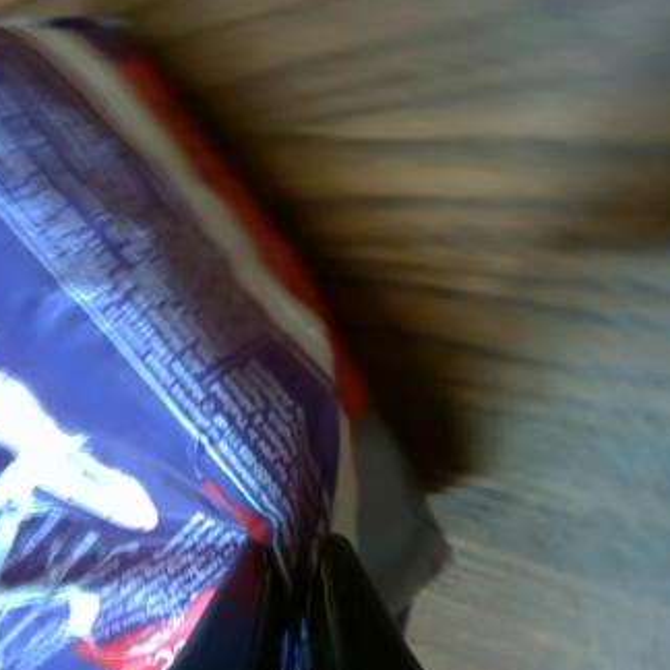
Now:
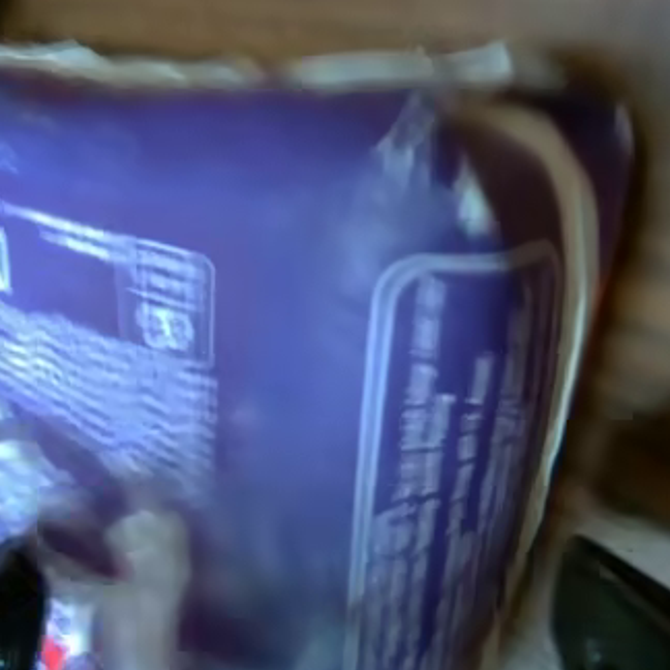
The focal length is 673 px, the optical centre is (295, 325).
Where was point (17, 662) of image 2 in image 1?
on the gripper
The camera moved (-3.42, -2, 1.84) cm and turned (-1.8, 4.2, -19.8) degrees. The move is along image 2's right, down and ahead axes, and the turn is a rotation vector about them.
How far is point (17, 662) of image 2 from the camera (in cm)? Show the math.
Same point in image 1: it moves with the camera, so can't triangulate
Depth by eye ≈ 8.7 cm
